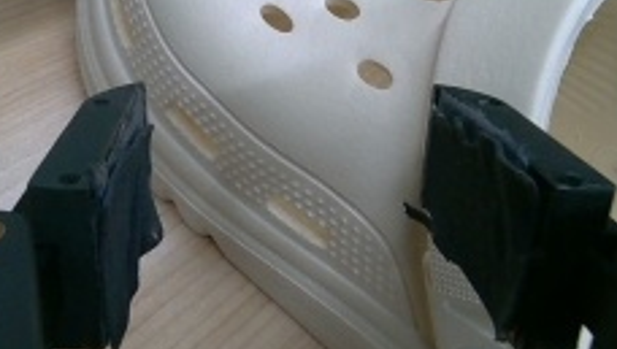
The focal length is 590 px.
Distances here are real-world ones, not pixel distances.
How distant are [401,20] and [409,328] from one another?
0.242ft

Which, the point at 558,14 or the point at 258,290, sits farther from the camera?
the point at 258,290

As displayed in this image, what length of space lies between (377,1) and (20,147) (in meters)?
0.112

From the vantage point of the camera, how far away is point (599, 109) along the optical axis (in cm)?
17.1

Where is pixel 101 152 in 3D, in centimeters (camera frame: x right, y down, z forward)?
(-2.8, -0.3, 7.7)

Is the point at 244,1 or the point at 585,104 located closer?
the point at 244,1

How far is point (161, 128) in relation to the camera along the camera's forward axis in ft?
0.518

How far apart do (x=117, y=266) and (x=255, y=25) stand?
80 mm

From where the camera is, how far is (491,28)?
123 mm

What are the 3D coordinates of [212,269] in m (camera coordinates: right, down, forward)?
(-0.029, 0.028, 0.178)

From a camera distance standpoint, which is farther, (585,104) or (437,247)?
(585,104)

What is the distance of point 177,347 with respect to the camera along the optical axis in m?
0.168

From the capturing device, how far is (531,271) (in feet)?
0.264

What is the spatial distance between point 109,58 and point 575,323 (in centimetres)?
13.0

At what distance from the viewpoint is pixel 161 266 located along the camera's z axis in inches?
6.81

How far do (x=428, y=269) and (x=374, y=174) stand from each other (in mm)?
24

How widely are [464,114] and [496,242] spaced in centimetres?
2.0

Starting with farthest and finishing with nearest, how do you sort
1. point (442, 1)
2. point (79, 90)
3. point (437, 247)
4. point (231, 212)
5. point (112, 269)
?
point (79, 90), point (231, 212), point (442, 1), point (437, 247), point (112, 269)

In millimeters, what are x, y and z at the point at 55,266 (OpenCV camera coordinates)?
(-31, 11, 70)

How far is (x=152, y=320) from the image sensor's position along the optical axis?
167 millimetres

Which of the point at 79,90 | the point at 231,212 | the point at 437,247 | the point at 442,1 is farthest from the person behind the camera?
the point at 79,90

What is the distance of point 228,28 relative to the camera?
0.140 meters

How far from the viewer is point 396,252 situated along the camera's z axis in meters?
0.139
